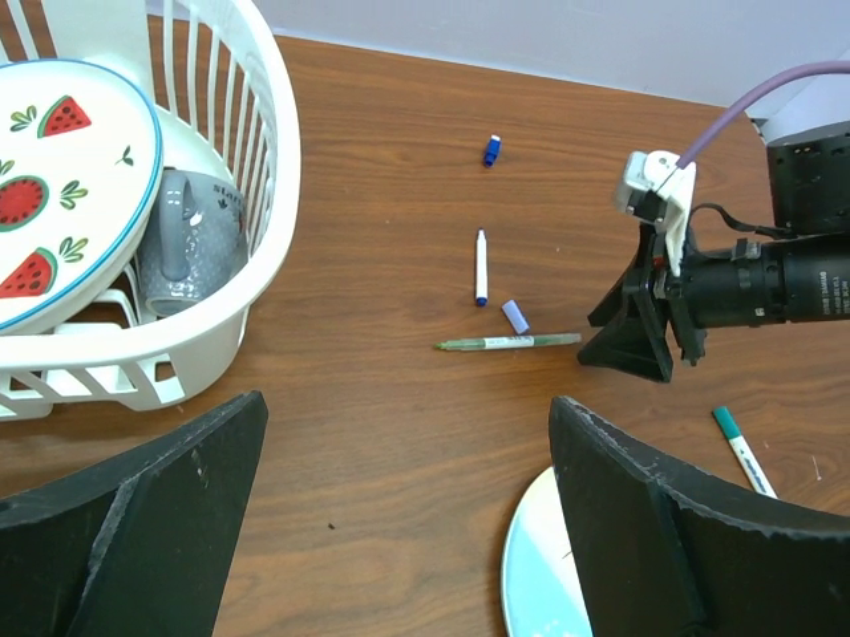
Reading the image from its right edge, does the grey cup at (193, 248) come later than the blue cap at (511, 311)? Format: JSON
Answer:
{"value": "yes"}
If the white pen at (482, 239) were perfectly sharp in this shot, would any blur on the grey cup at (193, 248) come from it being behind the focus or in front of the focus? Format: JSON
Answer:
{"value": "in front of the focus"}
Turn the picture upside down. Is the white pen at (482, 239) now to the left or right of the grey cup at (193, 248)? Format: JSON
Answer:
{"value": "left"}
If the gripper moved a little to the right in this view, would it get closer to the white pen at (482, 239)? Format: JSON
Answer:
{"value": "yes"}
